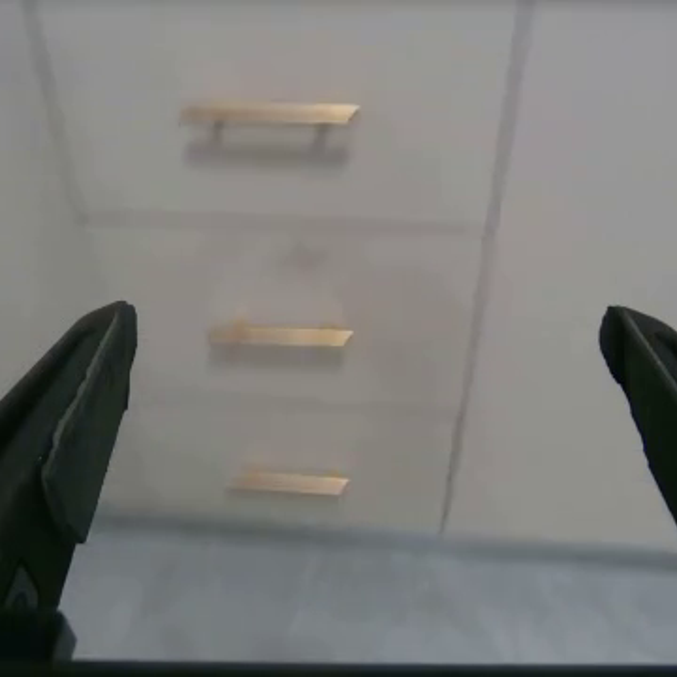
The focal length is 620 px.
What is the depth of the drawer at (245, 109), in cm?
54.1
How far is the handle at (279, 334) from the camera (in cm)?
68.6
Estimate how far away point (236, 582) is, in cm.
85.4
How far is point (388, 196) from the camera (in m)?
0.568
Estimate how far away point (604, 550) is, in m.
0.896
